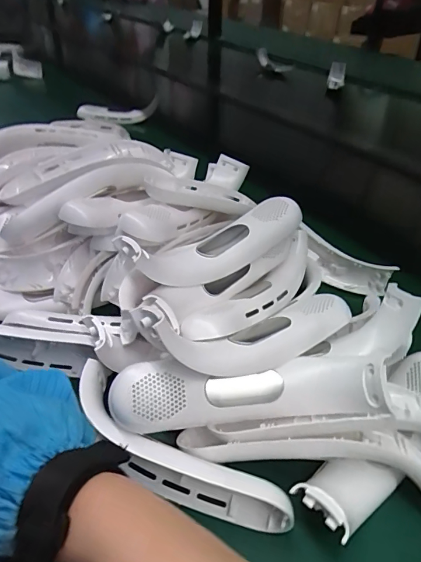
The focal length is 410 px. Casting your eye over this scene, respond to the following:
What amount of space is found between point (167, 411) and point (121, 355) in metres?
0.08

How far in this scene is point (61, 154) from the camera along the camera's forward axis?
514mm

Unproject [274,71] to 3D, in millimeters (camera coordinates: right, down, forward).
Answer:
(215, -706, 1366)

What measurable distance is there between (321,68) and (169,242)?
4.161ft

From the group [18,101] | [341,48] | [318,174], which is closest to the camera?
[18,101]

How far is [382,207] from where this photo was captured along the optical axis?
2076 millimetres

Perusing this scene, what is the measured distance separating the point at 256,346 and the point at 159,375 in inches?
3.08

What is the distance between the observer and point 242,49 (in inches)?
61.69

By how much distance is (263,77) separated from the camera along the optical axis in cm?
144.3

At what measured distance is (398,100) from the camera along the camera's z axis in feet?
4.12

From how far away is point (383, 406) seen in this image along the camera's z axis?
0.29m

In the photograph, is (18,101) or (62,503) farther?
(18,101)

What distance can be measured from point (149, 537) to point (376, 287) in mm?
423

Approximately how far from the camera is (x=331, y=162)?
6.525 ft

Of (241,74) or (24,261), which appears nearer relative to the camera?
(24,261)

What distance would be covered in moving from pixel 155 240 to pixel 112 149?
163 millimetres

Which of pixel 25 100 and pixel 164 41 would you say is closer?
pixel 25 100

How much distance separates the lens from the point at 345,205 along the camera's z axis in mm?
2198

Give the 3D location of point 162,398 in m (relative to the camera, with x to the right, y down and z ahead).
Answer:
(-0.035, 0.085, 0.303)

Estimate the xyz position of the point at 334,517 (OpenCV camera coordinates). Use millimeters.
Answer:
(78, 148, 262)

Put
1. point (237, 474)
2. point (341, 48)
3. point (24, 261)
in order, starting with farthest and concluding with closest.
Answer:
point (341, 48) → point (24, 261) → point (237, 474)

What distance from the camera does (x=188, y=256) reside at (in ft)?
1.29

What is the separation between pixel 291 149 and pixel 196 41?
0.64m
